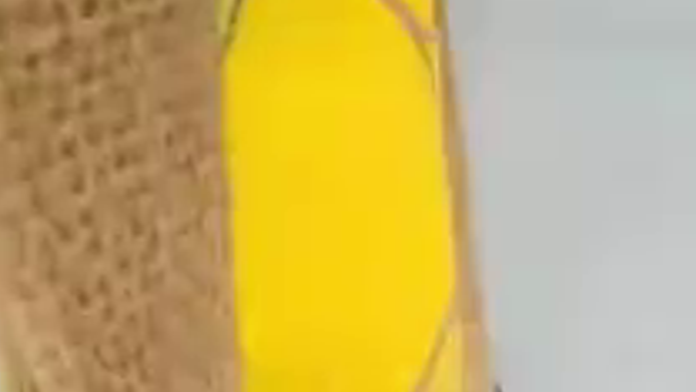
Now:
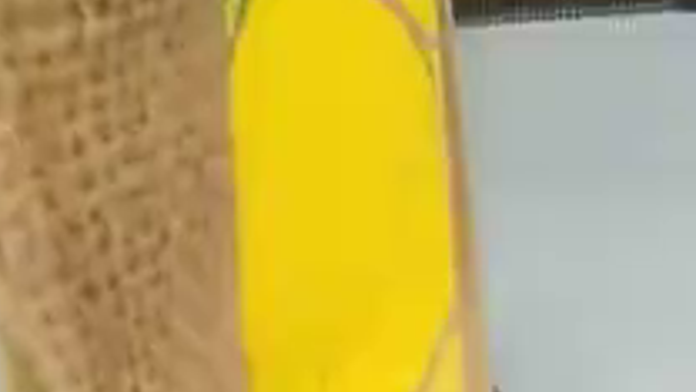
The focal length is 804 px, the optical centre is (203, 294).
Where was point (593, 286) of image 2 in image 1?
[591, 153]
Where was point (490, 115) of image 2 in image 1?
out of view
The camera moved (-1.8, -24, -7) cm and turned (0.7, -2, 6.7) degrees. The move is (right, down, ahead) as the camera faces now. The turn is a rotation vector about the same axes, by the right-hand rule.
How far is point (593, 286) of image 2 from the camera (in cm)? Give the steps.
Match in image 1: (591, 153)
Lens distortion: small
Corrected for the turn = (591, 153) rotated by (-0.7, 2, -6.7) degrees = (606, 114)
Shift in y = 114 - 286 = -172 px
Pixels from centre = 114 - 294 = -180 px
Depth = (focal length × move down - pixels from centre × move ahead) / shift = (804 × (-24) - (-180) × (-7)) / (-172) = (-19296 - 1260) / (-172) = -20556 / (-172) = 119.5 cm
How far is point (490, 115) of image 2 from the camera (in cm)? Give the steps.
Match in image 1: out of view, so can't triangulate
Depth ≈ 113.3 cm
